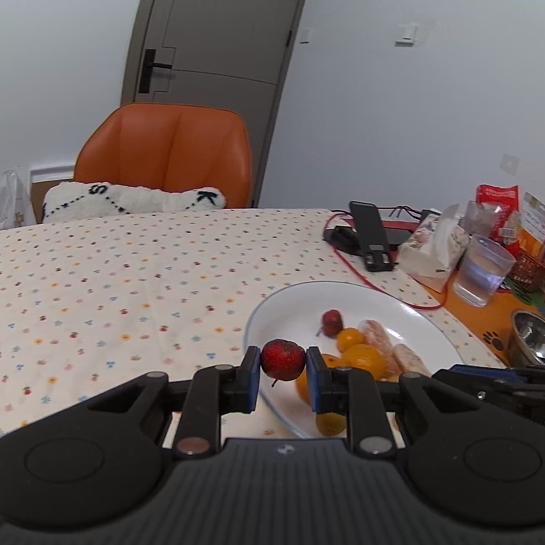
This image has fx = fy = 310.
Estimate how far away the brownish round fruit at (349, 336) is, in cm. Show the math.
True size ≈ 2.4 cm
Opposite edges: (336, 343), (360, 332)
Size in the image = √((360 - 336)² + (343 - 332)²) = 26 px
Depth = focal length · true size / size in the image = 310 · 2.4 / 26 = 28.6 cm
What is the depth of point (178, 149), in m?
0.727
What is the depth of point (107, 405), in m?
0.075
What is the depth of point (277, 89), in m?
1.570
